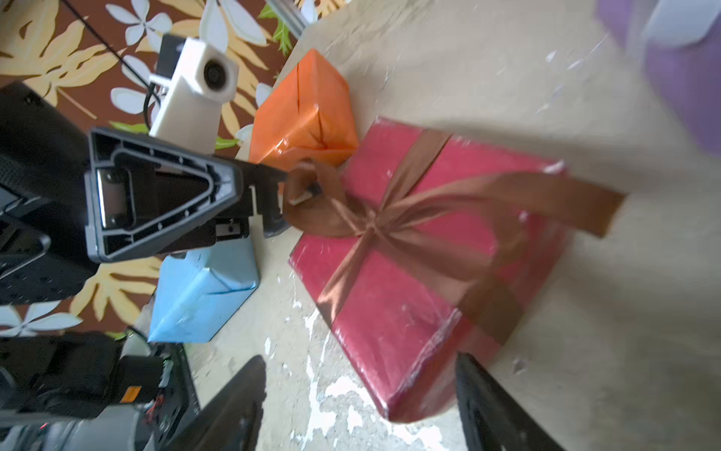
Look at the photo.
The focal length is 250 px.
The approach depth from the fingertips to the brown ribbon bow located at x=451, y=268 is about 3.2 centimetres.
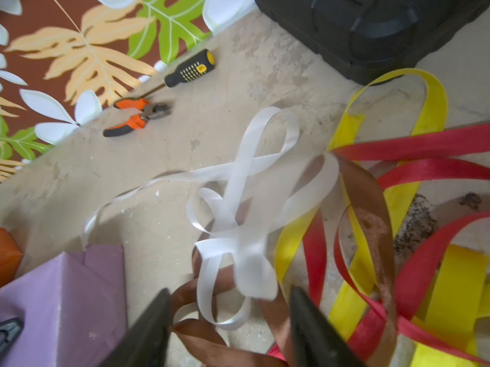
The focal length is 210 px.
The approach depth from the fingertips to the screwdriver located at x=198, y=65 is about 28.4 centimetres.
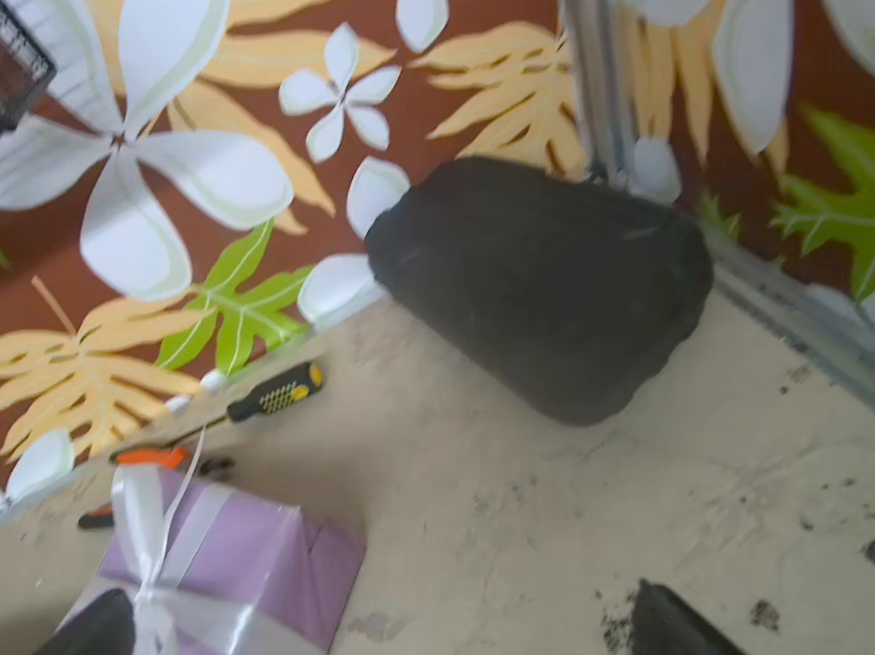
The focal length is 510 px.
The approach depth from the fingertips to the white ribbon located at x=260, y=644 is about 9.4 centimetres.
